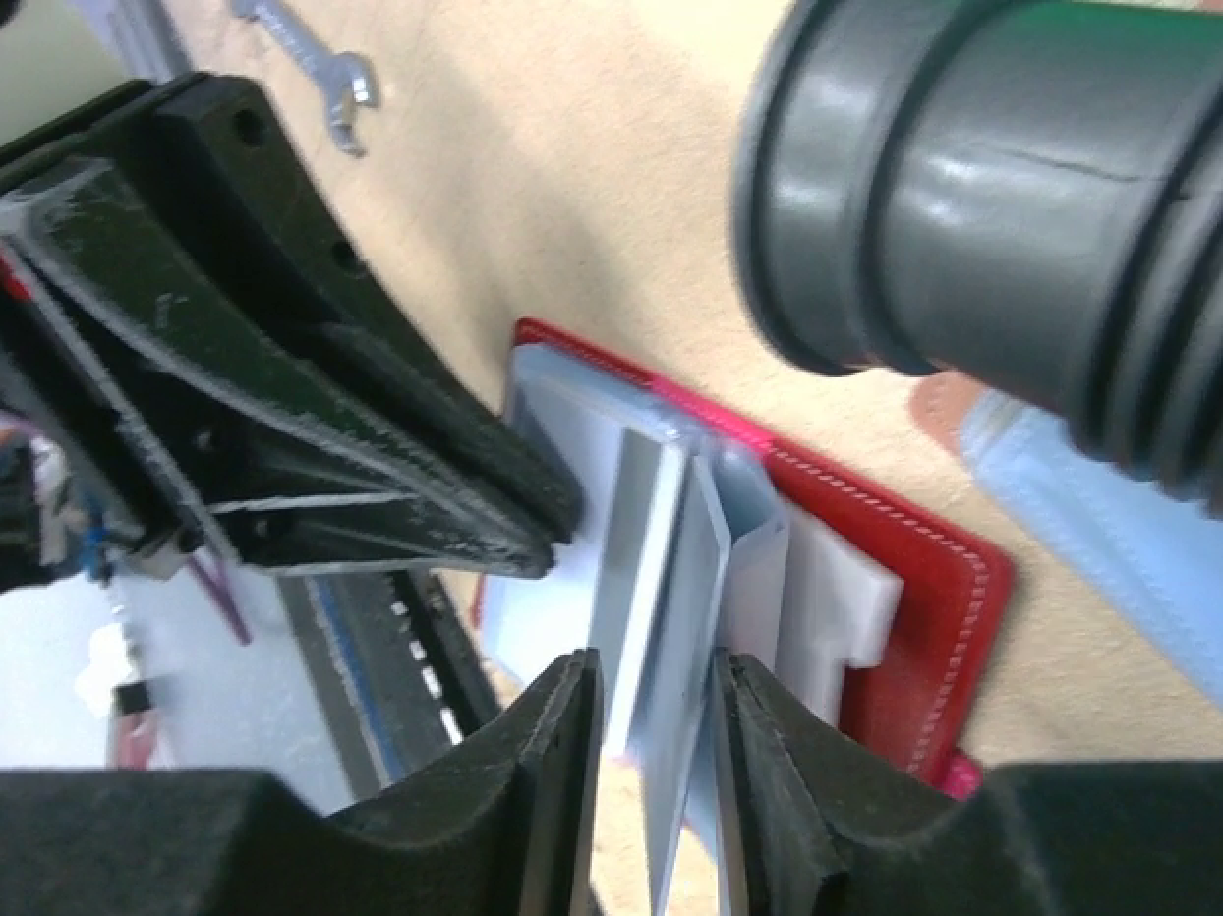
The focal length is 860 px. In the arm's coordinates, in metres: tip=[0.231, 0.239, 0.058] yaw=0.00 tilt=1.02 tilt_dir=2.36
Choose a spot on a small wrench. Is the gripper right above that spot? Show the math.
Small wrench: at (343, 73)
Spot straight below the gripper: (820, 643)
Offset right in the image ≈ -0.230 m
Offset up in the image ≈ 0.178 m
Image right, in the arm's axes = (cos(yaw), sin(yaw)) = (cos(0.00), sin(0.00)) = (1.000, 0.000)
Image up, in the arm's axes = (-sin(yaw), cos(yaw)) = (0.000, 1.000)
Move = offset right * image right + offset up * image up = -0.230 * (1.000, 0.000) + 0.178 * (0.000, 1.000) = (-0.230, 0.178) m
New position = tip + move = (0.231, 0.239) + (-0.230, 0.178) = (0.001, 0.417) m
Distance to move = sqrt((-0.230)^2 + 0.178^2) = 0.291 m
Lined up (within 0.02 m)? 0.291 >= 0.02, so no
